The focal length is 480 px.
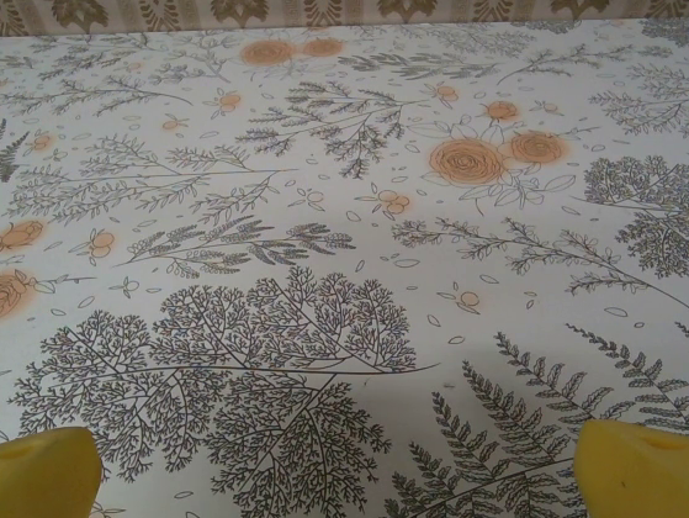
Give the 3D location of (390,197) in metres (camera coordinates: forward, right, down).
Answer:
(0.248, 0.023, -0.031)

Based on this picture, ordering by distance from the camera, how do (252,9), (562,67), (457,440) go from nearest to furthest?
(457,440) < (562,67) < (252,9)

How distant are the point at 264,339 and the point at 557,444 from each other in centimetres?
11.4

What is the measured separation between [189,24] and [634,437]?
1.484 ft

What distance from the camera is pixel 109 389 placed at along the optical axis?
181 mm

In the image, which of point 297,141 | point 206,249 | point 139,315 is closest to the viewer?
point 139,315

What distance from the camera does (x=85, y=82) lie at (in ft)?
1.102

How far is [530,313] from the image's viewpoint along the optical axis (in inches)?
7.86

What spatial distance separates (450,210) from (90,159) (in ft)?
0.679

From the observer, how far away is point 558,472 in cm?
15.9

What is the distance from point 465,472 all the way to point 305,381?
0.211 ft

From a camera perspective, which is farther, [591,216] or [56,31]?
[56,31]

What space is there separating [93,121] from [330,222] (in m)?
0.182

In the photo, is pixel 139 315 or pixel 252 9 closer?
pixel 139 315

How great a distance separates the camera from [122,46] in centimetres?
37.0

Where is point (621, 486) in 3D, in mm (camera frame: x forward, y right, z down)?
(82, 47, 39)

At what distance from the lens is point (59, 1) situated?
0.405 metres

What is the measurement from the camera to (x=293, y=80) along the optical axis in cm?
32.7

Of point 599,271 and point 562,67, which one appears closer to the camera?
point 599,271

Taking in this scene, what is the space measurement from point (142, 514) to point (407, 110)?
25.1 cm

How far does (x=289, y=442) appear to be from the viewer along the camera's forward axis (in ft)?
0.548

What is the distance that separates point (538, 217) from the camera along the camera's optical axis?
236 millimetres

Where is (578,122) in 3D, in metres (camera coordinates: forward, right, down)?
(0.286, 0.138, -0.080)
